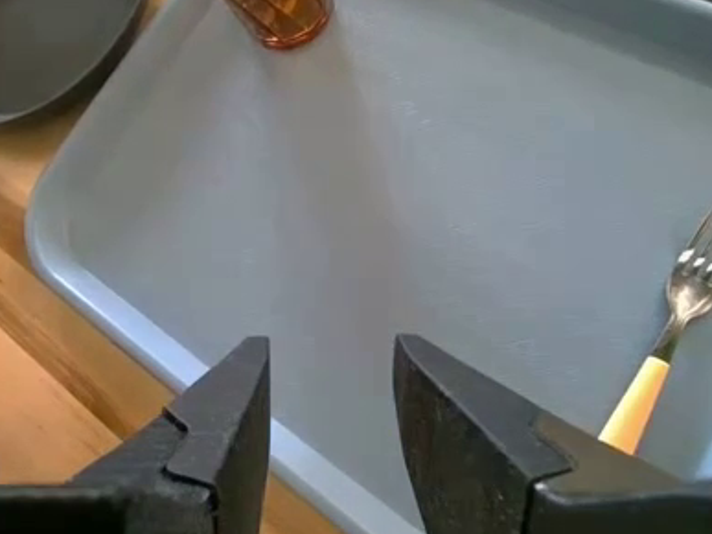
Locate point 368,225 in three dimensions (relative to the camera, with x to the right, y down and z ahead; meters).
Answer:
(0.007, -0.026, 0.379)

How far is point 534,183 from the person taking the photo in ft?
1.212

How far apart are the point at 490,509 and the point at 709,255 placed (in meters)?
0.324

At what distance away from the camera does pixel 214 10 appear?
1.446 feet

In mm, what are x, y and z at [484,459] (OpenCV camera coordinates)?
(15, 23, 73)

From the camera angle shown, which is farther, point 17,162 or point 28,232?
point 17,162

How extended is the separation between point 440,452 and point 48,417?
37.8 cm

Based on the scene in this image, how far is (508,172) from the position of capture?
1.226ft

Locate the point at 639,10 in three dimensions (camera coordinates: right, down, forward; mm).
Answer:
(166, -152, 372)

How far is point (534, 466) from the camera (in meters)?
0.065

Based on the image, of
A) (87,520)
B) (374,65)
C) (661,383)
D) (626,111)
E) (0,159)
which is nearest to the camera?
(87,520)

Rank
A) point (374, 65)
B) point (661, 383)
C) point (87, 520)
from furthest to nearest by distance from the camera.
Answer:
point (374, 65) → point (661, 383) → point (87, 520)

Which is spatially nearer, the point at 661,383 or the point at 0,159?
the point at 661,383

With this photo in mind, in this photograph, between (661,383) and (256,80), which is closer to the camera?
(661,383)

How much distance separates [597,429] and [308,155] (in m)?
0.234

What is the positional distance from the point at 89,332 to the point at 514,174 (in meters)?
0.296

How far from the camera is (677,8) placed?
1.193 ft

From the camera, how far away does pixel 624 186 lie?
0.361 m

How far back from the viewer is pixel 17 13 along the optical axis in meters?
0.472

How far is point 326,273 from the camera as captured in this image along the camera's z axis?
0.376m

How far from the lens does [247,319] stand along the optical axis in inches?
14.84

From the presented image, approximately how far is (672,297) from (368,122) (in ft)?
0.665

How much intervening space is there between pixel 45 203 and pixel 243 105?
15.9cm
